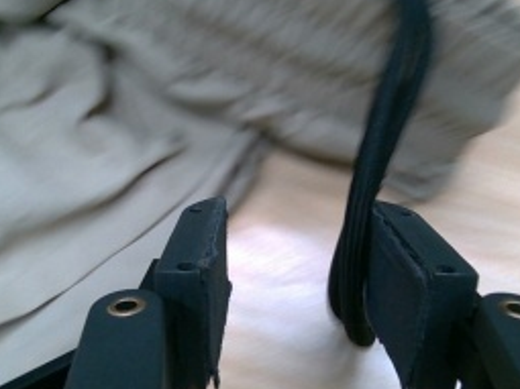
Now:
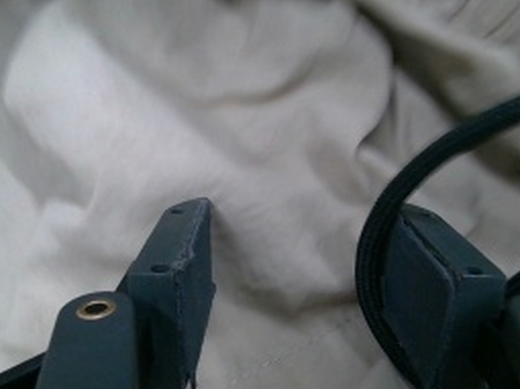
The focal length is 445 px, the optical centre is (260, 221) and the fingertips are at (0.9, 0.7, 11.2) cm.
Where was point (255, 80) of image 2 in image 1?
[24, 92]
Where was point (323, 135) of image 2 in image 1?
[66, 119]
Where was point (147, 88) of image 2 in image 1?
out of view
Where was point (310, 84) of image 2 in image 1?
[59, 88]
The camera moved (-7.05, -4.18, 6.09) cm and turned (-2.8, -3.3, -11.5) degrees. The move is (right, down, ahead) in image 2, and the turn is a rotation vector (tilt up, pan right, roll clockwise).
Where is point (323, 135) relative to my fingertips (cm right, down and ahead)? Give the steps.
Match in image 1: (66, 119)
Lens distortion: small
Without the rotation = (66, 119) rotated by (2.8, 3.3, 11.5) degrees = (119, 64)
Disparity in x = 119 - 323 = -204 px
Pixels from centre = 119 - 260 = -141 px
Depth = (focal length * move right - pixels from centre * move ahead) / disparity = (445 * (-7.05) - (-141) * 6.09) / (-204) = (-3137.25 - (-858.69)) / (-204) = -2278.56 / (-204) = 11.2 cm
Right of the camera = (x - centre x) * depth / focal length = (323 - 260) * 11.2 / 445 = 1.6 cm
Down from the camera = (y - centre y) * depth / focal length = (135 - 221) * 11.2 / 445 = -2.2 cm
From the fingertips = (right, down, depth) - fingertips = (1.6, -2.2, 11.2) - (0.9, 0.7, 11.2) = (0.7, -2.9, 0.0) cm
Between the fingers? no
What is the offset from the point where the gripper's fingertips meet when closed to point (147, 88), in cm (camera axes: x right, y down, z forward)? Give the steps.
Match in image 1: out of view, so can't triangulate
Depth by eye: about 13.3 cm
Right of the camera = (x - centre x) * depth / focal length = (147 - 260) * 13.3 / 445 = -3.4 cm
Down from the camera = (y - centre y) * depth / focal length = (88 - 221) * 13.3 / 445 = -4.0 cm
From the fingertips = (right, down, depth) - fingertips = (-3.4, -4.0, 13.3) - (0.9, 0.7, 11.2) = (-4.3, -4.7, 2.1) cm
Between the fingers? no
